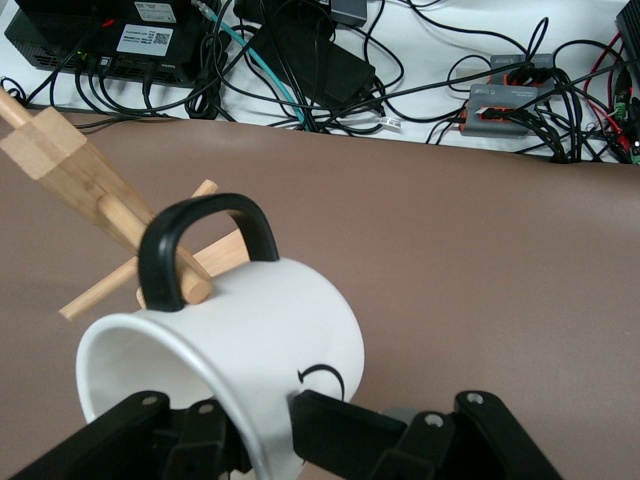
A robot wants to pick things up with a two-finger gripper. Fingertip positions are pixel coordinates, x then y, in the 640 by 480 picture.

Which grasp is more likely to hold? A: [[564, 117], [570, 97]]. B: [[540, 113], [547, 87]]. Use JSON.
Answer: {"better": "B", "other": "finger_hits_object"}

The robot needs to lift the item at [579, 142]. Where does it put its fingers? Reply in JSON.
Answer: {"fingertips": [[557, 125], [572, 81]]}

